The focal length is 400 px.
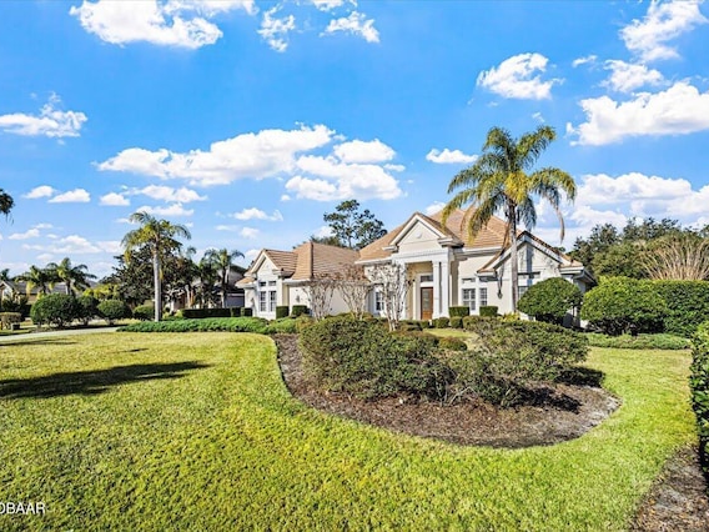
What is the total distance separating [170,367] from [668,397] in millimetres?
10591

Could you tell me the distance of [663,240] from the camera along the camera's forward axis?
29691 mm

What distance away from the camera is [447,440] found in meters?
5.17

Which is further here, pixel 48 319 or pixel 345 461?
pixel 48 319

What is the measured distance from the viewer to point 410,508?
375 centimetres

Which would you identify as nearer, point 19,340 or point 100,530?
point 100,530

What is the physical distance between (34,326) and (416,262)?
25805 mm

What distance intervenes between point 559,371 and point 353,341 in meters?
3.42

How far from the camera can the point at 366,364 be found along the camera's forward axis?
6386 mm

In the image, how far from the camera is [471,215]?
2157cm

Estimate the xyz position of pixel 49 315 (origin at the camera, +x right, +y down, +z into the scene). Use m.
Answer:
(-18.02, 2.92, 22.87)

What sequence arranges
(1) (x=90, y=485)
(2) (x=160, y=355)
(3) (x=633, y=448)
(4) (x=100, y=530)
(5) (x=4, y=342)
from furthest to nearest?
(5) (x=4, y=342) → (2) (x=160, y=355) → (3) (x=633, y=448) → (1) (x=90, y=485) → (4) (x=100, y=530)

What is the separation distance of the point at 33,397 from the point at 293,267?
863 inches

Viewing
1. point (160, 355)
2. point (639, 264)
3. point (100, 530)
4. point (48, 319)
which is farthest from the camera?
point (639, 264)

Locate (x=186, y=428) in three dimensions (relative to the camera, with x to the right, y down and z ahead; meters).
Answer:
(-2.34, 2.27, 5.44)

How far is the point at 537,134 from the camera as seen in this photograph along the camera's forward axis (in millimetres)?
19030

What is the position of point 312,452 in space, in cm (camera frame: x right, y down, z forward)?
(-51, 226, 478)

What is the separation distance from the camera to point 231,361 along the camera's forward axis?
10.3 meters

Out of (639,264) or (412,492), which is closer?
(412,492)

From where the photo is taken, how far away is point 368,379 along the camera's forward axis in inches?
254

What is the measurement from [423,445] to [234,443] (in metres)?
2.39

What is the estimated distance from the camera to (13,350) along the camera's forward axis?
42.7ft

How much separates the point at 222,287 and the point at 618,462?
39.3 meters
